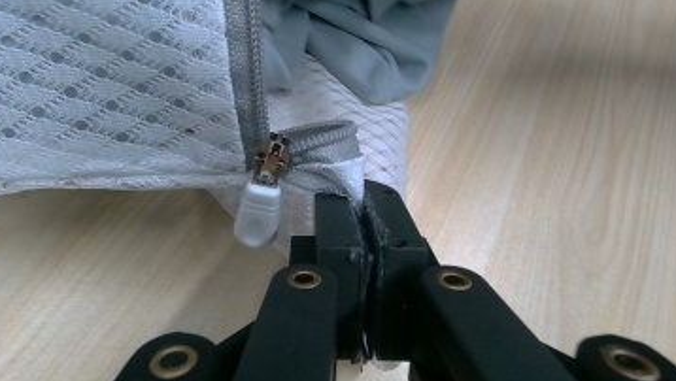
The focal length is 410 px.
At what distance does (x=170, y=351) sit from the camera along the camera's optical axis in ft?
0.185

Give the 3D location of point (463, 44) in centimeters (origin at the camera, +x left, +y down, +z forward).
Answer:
(-5.9, -7.0, 19.7)

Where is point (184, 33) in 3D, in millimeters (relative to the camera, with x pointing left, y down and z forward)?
(26, -26, 67)

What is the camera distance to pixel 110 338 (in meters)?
0.106

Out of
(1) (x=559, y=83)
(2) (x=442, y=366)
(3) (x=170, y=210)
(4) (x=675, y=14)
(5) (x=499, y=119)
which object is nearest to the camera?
(2) (x=442, y=366)

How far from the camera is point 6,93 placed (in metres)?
0.065

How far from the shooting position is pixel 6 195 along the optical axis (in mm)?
114

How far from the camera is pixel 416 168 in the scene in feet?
0.514

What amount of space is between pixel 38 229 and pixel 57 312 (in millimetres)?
25

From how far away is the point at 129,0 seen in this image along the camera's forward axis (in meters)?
0.063

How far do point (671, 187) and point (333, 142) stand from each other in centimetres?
17.8

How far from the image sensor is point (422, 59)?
0.176m

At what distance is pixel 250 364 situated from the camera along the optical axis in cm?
5.1

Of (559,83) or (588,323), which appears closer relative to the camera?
(588,323)

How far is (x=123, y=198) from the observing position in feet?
0.404

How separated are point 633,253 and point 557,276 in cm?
3.9

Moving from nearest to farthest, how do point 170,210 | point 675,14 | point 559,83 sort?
1. point 170,210
2. point 559,83
3. point 675,14

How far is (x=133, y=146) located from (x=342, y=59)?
9.9cm

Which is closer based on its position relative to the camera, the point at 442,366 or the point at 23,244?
the point at 442,366

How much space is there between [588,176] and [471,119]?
54 millimetres

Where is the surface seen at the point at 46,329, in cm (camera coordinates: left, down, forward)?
(7.6, 3.6, 10.3)

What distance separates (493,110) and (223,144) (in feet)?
0.456

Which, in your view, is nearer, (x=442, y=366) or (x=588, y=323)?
(x=442, y=366)
